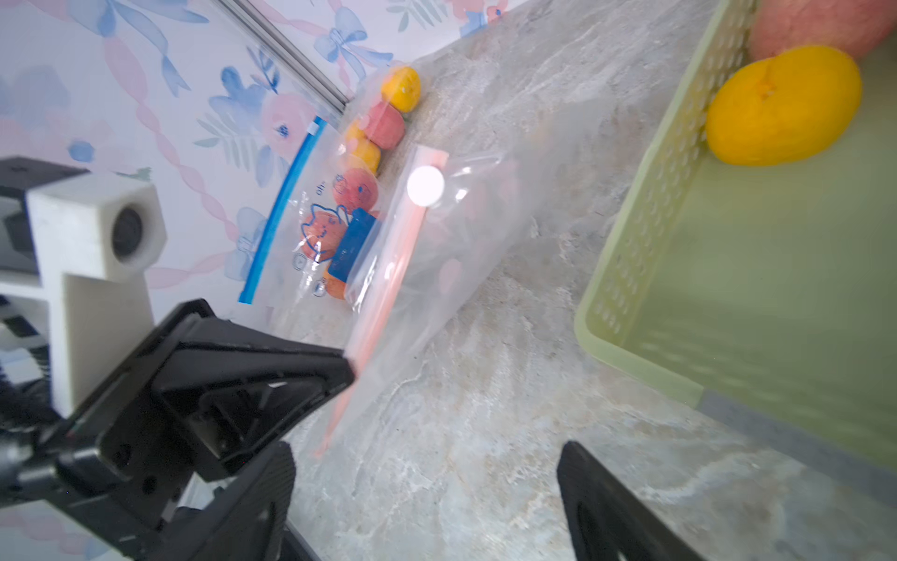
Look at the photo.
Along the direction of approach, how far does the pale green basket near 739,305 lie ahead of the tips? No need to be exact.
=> Something like 12cm.
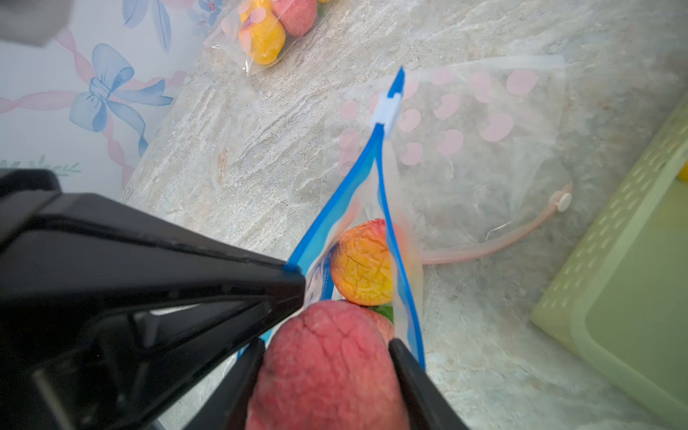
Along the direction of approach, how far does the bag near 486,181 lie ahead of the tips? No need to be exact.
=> Something like 17cm.
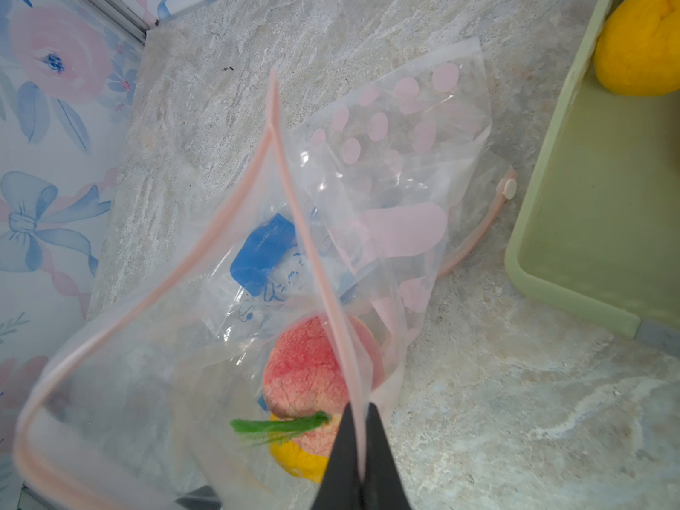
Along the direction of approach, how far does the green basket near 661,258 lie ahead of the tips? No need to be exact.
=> Something like 12cm.
